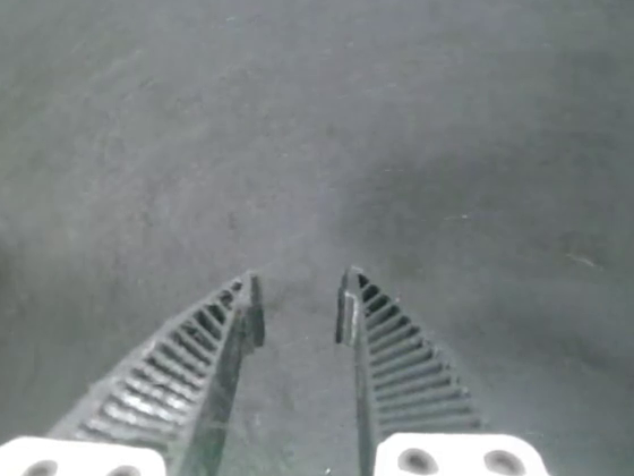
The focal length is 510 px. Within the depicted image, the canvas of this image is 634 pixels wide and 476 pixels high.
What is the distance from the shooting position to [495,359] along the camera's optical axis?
16.1cm

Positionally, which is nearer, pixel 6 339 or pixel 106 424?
pixel 106 424

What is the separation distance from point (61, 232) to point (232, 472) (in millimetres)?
109

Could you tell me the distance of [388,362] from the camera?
102 millimetres

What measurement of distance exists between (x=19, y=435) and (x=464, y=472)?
0.185m

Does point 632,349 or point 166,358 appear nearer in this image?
point 166,358

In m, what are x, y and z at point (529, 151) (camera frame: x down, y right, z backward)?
(-0.027, 0.065, -0.162)

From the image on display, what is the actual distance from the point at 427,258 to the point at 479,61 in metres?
0.065

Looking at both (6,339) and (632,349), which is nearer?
(632,349)

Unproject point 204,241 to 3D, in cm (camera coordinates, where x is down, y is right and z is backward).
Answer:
(0.1, -4.1, -18.3)

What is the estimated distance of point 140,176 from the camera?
0.190m

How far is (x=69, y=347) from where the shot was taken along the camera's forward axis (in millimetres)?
193

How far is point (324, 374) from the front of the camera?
0.564 feet

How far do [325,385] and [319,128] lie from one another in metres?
0.087

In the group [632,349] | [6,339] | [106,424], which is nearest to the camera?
[106,424]

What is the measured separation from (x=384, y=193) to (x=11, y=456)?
12.6 centimetres

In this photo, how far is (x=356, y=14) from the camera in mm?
176

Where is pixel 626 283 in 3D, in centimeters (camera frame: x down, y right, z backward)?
(1.3, 9.0, -15.4)

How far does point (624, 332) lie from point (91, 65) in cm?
20.5

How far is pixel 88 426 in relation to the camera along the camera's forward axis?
0.273 ft

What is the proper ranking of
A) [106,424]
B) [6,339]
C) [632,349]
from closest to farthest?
[106,424]
[632,349]
[6,339]

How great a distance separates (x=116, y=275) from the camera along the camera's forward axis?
190 millimetres

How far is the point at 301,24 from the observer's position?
0.180 m
